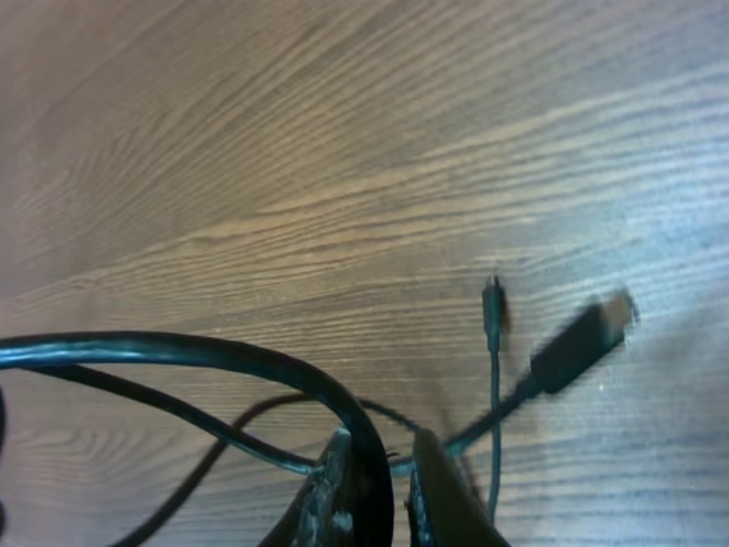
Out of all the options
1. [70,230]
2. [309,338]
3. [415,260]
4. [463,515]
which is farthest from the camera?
[70,230]

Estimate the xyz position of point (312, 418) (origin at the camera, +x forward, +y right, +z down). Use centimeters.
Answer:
(33.8, -3.5, 9.8)

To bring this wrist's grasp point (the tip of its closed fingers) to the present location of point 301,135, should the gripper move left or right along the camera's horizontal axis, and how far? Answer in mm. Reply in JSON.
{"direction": "left", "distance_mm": 50}

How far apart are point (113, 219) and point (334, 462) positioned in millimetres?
497

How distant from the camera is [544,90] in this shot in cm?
25.1

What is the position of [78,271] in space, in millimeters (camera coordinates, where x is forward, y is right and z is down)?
(540, -301, -2)

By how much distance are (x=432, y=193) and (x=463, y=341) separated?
0.088 metres

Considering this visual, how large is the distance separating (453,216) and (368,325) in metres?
0.088

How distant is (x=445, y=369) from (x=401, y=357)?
1.17 inches

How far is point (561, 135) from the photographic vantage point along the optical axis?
24.5 centimetres

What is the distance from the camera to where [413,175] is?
0.976 ft

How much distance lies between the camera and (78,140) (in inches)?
21.75

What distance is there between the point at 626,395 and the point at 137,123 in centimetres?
47.2

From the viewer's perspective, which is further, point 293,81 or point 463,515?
point 293,81

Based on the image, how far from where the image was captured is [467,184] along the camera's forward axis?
0.276m

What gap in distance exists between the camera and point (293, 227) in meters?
0.354

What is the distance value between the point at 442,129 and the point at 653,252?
0.134 metres

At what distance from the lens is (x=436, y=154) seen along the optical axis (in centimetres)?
28.8

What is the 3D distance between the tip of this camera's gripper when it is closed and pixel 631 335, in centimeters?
17.5

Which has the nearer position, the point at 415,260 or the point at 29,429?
the point at 415,260

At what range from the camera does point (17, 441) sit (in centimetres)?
61.3

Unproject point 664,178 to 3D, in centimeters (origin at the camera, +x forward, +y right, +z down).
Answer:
(21.7, 13.8, -4.4)

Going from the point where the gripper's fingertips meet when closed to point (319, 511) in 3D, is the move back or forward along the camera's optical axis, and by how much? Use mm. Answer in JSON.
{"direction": "back", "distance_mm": 32}

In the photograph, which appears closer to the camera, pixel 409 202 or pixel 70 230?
pixel 409 202

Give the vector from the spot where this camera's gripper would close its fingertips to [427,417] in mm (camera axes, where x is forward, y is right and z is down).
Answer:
(191, 31, 49)

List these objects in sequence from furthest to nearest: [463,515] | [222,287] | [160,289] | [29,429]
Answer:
[29,429]
[160,289]
[222,287]
[463,515]

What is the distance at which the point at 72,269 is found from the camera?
549 millimetres
